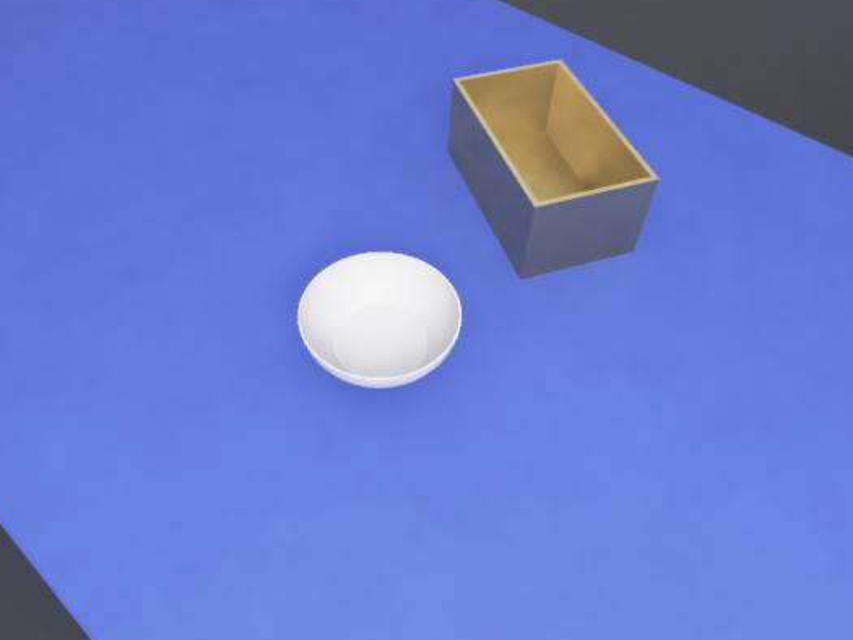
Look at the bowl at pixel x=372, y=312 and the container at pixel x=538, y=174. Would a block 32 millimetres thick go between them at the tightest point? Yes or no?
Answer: yes
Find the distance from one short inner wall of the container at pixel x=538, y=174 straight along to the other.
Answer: 124 millimetres
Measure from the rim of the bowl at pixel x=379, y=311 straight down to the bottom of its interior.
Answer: 27 millimetres
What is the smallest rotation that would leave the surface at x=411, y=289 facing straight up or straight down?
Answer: 51 degrees
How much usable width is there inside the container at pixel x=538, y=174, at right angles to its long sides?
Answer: 73 millimetres
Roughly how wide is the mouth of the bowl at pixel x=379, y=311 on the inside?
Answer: 87 millimetres
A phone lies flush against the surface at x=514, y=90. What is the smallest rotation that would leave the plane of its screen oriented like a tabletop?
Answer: 90 degrees
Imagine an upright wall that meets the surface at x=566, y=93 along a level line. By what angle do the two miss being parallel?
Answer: 0 degrees
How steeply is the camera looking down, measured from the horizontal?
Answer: 52 degrees
